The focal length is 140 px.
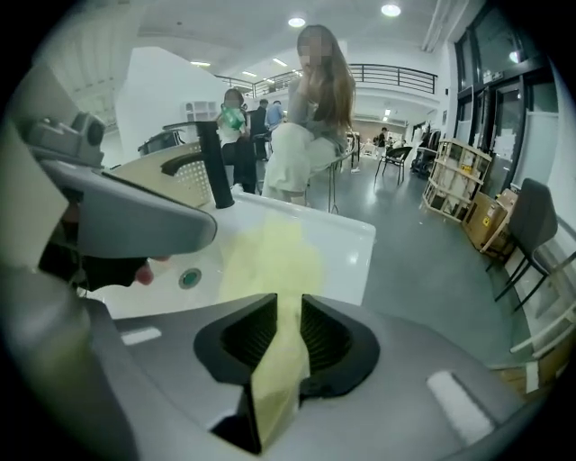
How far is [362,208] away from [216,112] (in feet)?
14.65

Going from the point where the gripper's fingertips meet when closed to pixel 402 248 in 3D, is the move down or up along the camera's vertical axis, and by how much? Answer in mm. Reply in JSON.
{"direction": "down", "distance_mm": 91}

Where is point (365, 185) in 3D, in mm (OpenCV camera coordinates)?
(1123, -639, 1816)

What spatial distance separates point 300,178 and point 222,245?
1.779 feet

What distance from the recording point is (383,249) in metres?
0.82

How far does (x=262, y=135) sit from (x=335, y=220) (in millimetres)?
1486

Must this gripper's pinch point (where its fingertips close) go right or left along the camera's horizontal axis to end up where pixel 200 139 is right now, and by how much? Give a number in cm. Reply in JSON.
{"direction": "left", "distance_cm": 15.9}

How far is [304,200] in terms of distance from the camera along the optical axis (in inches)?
28.90

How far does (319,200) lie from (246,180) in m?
0.77

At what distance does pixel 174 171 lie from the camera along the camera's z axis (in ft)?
0.58

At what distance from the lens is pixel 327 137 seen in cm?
69.5

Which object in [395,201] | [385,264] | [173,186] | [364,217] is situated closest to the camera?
[173,186]

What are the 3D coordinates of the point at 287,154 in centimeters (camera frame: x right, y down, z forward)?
(-1.2, -35.5, 59.9)

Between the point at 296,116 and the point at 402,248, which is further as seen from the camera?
the point at 402,248

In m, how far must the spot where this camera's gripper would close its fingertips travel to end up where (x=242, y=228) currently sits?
0.16

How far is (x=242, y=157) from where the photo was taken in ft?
3.83

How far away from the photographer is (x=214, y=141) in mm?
207

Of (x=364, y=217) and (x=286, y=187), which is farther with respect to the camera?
(x=364, y=217)

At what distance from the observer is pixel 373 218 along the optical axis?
113.1 cm

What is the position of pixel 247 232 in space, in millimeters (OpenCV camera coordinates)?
(-74, 6, 228)

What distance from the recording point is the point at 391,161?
1.97 meters

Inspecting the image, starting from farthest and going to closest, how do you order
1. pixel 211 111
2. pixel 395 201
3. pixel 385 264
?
1. pixel 211 111
2. pixel 395 201
3. pixel 385 264

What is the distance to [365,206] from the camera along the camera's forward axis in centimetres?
131.0

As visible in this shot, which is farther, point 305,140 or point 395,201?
point 395,201

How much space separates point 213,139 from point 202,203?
0.502 feet

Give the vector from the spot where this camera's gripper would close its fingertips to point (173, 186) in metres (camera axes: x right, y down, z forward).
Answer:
(-0.229, -0.139, 0.112)

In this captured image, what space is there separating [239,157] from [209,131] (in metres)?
1.14
